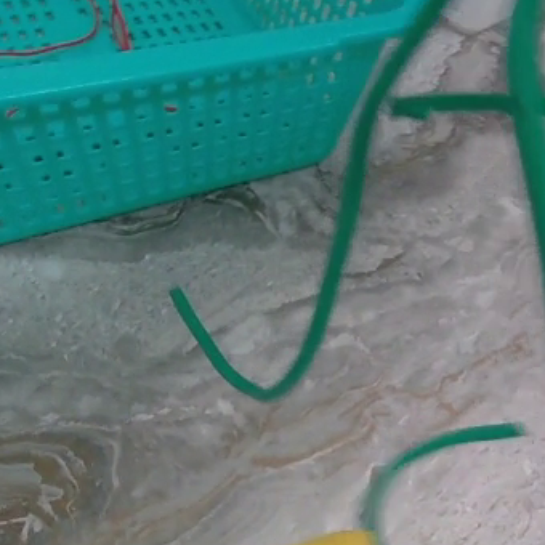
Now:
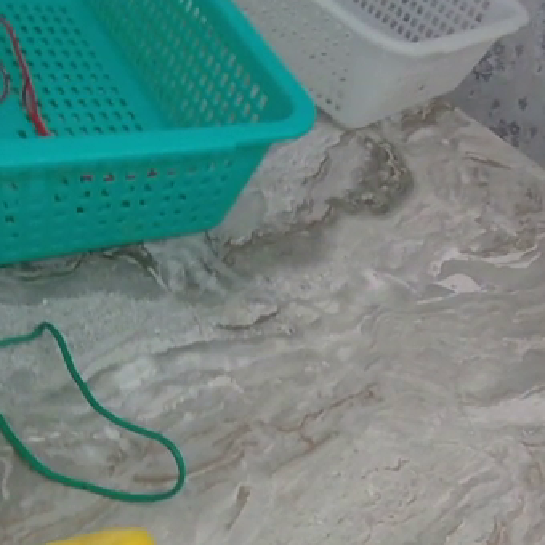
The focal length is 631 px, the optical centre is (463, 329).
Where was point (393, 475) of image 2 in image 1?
out of view
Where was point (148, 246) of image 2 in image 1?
[254, 185]
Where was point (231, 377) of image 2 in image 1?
[355, 334]
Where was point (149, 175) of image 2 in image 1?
[243, 96]
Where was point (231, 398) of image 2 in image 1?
[356, 360]
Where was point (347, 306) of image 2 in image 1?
[482, 243]
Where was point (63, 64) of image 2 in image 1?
out of view
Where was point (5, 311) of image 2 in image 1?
[106, 271]
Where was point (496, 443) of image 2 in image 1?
out of view
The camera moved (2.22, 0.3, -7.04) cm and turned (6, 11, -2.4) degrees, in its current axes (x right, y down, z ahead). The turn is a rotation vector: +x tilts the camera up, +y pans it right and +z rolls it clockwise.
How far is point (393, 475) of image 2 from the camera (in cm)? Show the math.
In image 1: out of view, so can't triangulate
Depth by eye ≈ 35.3 cm
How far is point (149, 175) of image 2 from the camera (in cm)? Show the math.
In image 1: (243, 96)
Lens distortion: small
Without the rotation = (243, 96) rotated by (-6, -11, 2.4) degrees = (116, 140)
Parallax in y = 140 - 175 = -35 px
Pixels from centre = 140 - 329 = -189 px
Depth = (focal length · move down - pixels from centre · move ahead) / parallax = (631 · 0.3 - (-189) · (-7.04)) / (-35) = (189.3 - 1330.56) / (-35) = -1141.26 / (-35) = 32.6 cm
